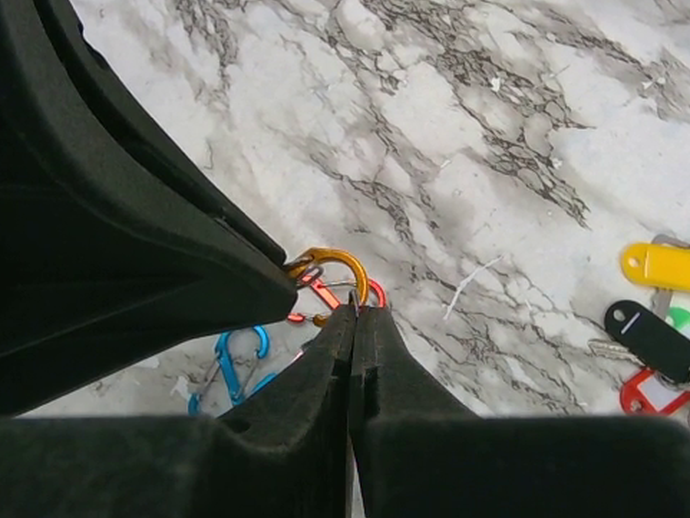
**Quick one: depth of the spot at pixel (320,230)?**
Around 28.1 cm

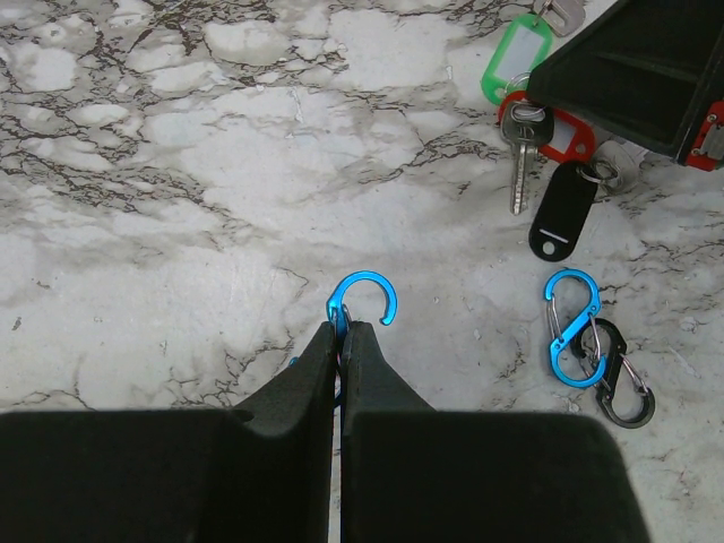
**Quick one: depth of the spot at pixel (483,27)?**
Around 21.3 cm

